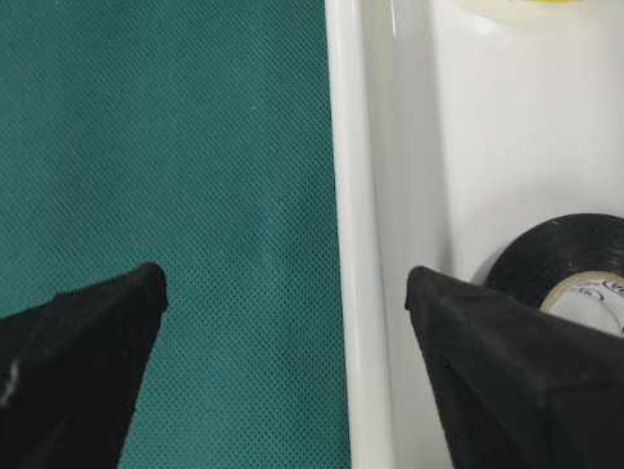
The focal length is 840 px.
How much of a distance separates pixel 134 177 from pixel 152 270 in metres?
0.111

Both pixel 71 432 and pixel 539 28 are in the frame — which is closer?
pixel 71 432

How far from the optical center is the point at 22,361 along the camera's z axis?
9.6cm

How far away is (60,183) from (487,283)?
5.04 inches

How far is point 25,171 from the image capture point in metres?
0.248

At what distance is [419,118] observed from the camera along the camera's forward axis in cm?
26.1

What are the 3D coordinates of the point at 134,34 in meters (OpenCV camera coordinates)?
(-0.056, -0.063, 0.262)

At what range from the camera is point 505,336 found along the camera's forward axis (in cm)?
10.9

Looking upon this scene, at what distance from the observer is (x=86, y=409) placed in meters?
0.124

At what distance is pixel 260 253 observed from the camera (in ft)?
0.815

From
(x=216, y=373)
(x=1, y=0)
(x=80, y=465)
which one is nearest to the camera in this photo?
(x=80, y=465)

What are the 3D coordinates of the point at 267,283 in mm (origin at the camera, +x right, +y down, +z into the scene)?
(-13, 14, 247)

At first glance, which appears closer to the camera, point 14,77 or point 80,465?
point 80,465

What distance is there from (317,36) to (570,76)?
8.2 centimetres

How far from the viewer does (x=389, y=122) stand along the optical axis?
0.846 feet

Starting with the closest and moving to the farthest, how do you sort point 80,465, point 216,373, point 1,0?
point 80,465 < point 216,373 < point 1,0

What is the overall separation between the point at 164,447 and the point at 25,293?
6.0cm

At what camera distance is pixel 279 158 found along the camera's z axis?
256mm

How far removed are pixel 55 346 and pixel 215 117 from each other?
164 mm

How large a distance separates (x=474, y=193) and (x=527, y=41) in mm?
55

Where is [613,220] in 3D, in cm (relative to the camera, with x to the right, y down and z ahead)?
(8.8, -0.4, 24.4)

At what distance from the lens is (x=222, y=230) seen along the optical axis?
0.817 ft

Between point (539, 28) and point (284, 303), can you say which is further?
point (539, 28)
